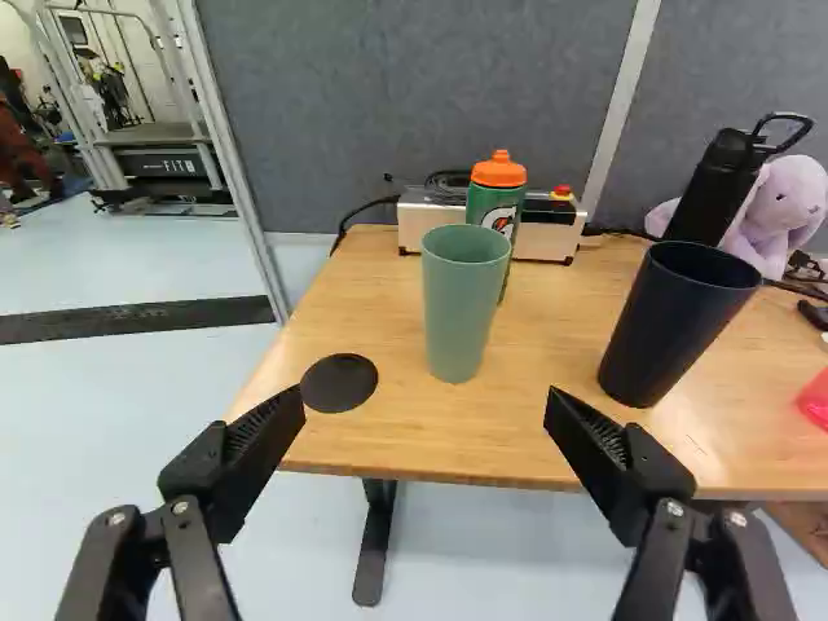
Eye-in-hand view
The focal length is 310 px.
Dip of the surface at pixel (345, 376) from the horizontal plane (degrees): 1
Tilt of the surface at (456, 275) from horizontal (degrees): 86
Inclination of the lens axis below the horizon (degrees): 37
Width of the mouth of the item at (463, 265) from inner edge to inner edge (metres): 0.088
